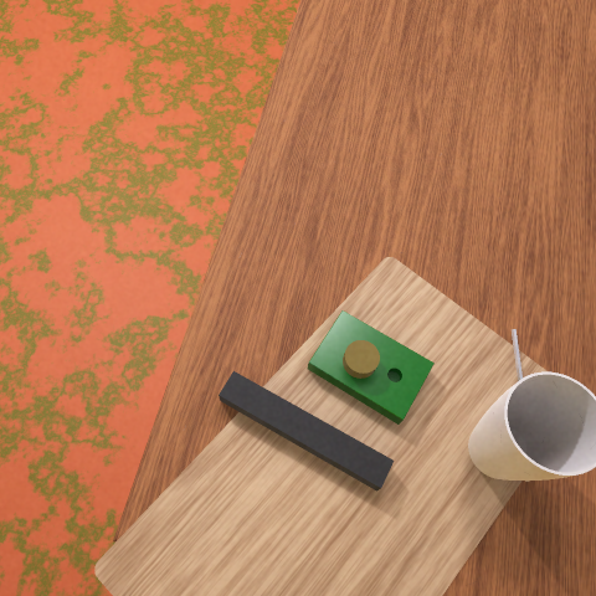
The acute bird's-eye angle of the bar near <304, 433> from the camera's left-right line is 28°.
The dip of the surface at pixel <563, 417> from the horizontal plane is 85°.
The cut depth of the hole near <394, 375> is 0.01 metres.
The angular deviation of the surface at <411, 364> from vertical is 90°.
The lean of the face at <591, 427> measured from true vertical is 3°.
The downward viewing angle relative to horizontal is 65°.
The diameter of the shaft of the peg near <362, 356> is 0.03 metres.
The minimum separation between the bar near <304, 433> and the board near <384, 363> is 0.03 metres.
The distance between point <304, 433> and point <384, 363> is 0.09 metres.
